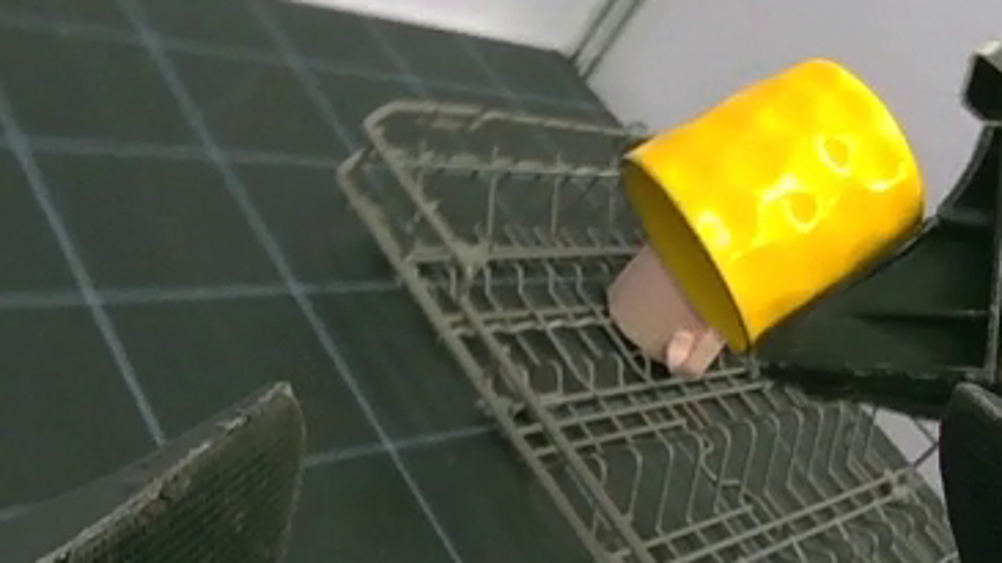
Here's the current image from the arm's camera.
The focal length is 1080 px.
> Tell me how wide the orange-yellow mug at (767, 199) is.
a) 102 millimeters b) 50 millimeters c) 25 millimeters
a) 102 millimeters
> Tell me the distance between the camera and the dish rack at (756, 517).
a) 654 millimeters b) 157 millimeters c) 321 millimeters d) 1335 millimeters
a) 654 millimeters
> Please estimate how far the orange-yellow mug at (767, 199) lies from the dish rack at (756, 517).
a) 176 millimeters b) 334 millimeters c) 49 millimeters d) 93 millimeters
b) 334 millimeters
